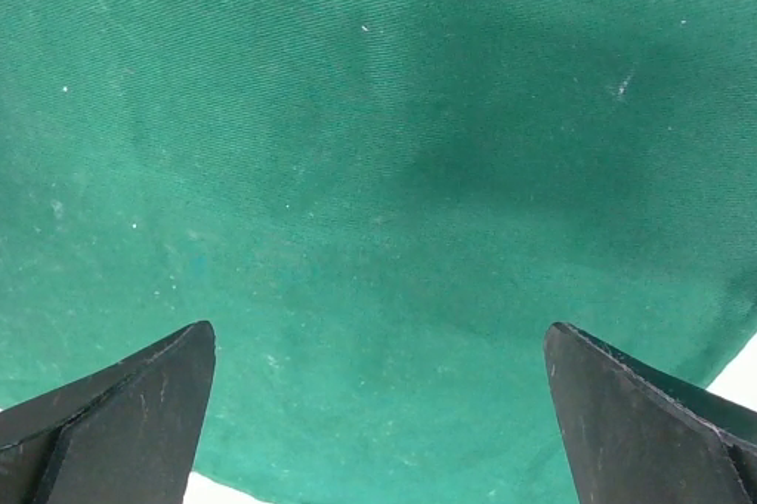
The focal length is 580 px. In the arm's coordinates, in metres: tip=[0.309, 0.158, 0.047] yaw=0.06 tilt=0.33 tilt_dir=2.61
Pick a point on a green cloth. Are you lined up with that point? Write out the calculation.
Green cloth: at (383, 138)
Spot straight below the gripper: (409, 253)
Offset right in the picture ≈ -0.007 m
Offset up in the picture ≈ 0.037 m
Picture right, in the arm's axes = (cos(yaw), sin(yaw)) = (cos(0.06), sin(0.06)) = (0.998, 0.060)
Picture up, in the arm's axes = (-sin(yaw), cos(yaw)) = (-0.060, 0.998)
Move = offset right × picture right + offset up × picture up = -0.007 × (0.998, 0.060) + 0.037 × (-0.060, 0.998) = (-0.009, 0.037) m
New position = tip + move = (0.309, 0.158) + (-0.009, 0.037) = (0.300, 0.195) m
Length of the move = √((-0.009)² + 0.037²) = 0.038 m
Lined up (within 0.02 m)? 0.038 ≥ 0.02, so no
